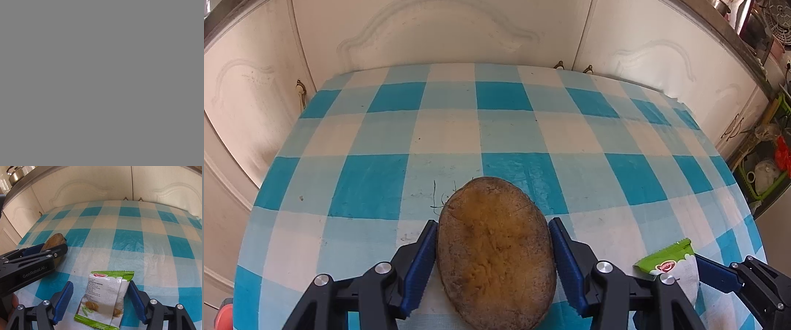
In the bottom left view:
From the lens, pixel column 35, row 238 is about 24.6 cm away.
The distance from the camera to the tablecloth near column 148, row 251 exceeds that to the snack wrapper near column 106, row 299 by 5.5 cm.
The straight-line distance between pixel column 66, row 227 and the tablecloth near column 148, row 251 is 20.1 cm.
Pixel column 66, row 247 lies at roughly 16.2 cm from the camera.
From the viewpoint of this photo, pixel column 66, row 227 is 24.2 cm away.
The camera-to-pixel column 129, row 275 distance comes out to 11.2 cm.
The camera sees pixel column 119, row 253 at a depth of 15.9 cm.
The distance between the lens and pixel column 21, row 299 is 12.1 cm.
